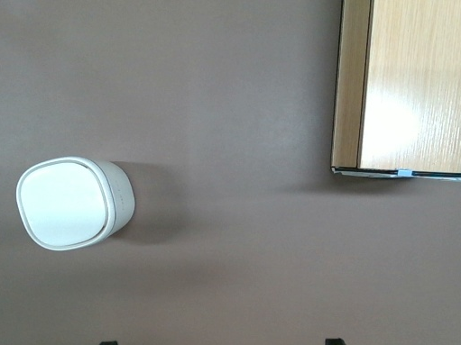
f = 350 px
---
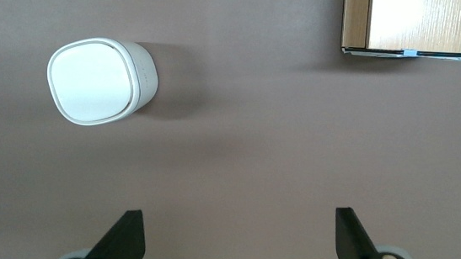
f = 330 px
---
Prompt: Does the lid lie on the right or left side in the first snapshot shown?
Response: left

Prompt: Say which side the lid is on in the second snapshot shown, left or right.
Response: left

